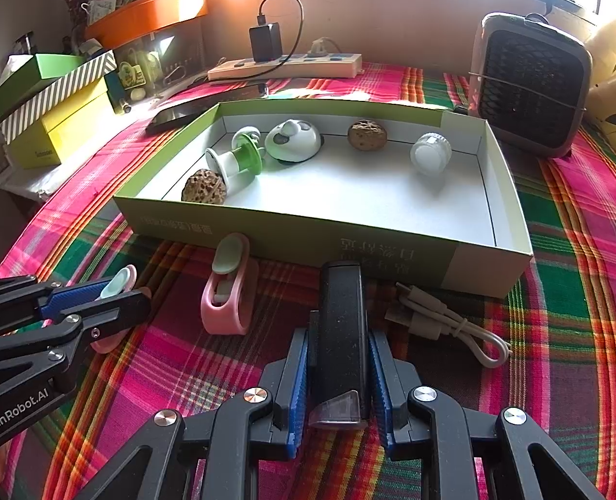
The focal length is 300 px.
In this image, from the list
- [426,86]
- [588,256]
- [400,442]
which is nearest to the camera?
[400,442]

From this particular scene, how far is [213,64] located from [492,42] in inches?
24.02

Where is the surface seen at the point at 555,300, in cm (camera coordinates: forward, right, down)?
(12.2, 13.6, 2.7)

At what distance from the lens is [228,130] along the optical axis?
271 mm

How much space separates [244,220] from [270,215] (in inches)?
0.63

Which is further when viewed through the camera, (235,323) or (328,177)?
(328,177)

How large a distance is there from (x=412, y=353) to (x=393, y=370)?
0.126 feet

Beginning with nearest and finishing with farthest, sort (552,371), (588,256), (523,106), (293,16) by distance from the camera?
1. (552,371)
2. (588,256)
3. (523,106)
4. (293,16)

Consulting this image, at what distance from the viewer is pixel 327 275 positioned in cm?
12.2

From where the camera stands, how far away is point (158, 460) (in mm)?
50

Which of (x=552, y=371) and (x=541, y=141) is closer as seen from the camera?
(x=552, y=371)

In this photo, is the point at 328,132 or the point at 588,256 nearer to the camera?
the point at 588,256

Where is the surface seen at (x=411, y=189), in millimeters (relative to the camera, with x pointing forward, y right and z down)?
(189, 68, -41)

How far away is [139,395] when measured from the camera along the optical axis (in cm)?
11.6

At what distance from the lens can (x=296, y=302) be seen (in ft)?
0.47

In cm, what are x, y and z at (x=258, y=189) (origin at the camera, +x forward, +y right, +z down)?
(20.5, -3.5, -4.2)

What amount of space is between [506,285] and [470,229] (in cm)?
5.1

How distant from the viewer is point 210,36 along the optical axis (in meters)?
0.53

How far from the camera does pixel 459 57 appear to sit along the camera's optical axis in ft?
1.32

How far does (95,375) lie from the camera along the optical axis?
0.12m

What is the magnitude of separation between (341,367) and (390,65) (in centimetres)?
51.5

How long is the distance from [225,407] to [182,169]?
0.21m

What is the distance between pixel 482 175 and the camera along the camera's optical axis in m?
0.19
